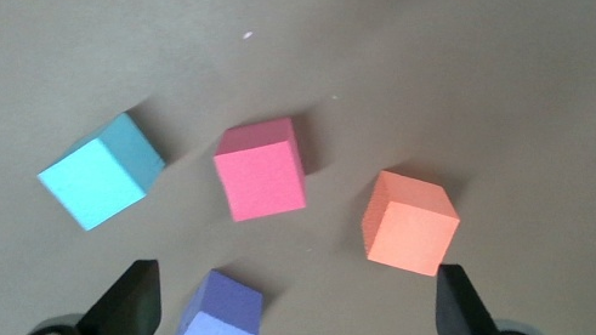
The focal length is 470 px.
[request] Is the pink block at (256, 157) sitting left or right of the fingertips? Reply in plain English.
[reply] My answer: left.
[request] Please estimate how far the pink block at (256, 157) lies ahead of the gripper tips along its pointing axis. I need it in centimetres. Reply in plain English.
[reply] Estimated 20 centimeters.
[request] For a student exercise: find the displacement, in the gripper frame, from the fingertips to the purple block at (219, 329). I need it in centimetres. Reply in plain English.
[reply] About 9 centimeters to the left, 15 centimeters down and 24 centimeters forward.
[request] Please give the horizontal and the vertical move that line up the jaws with the light blue block at (111, 169). I need it in centimetres. Reply in plain English.
[reply] It needs 16 centimeters to the left and 0 centimeters up.
